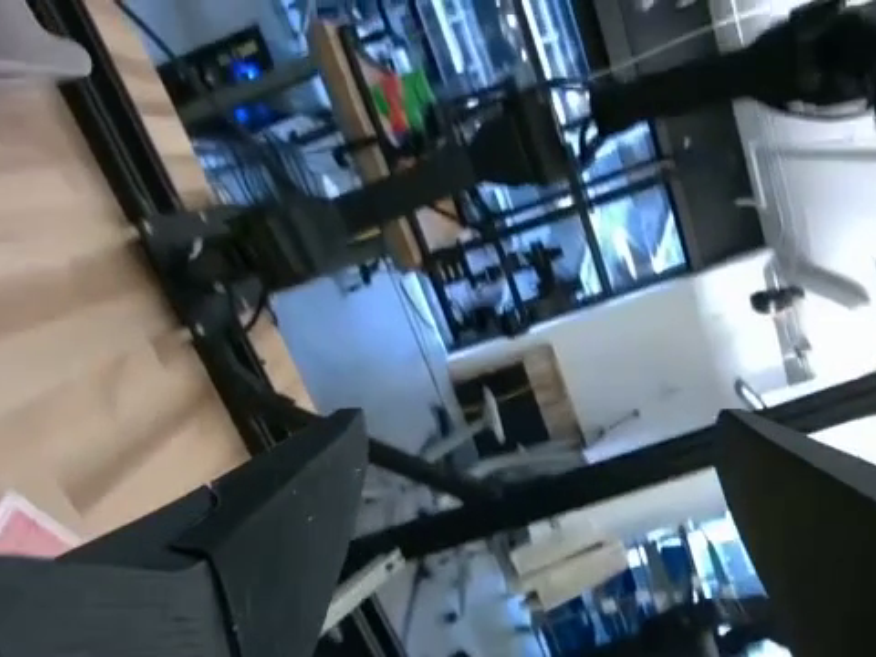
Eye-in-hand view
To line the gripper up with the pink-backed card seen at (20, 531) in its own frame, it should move 30.9 cm to the left and 18.6 cm down.
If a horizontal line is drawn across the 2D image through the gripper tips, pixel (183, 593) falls below it.
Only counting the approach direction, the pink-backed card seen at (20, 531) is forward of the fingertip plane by 20.4 cm.
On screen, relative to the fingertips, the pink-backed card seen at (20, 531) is lower.
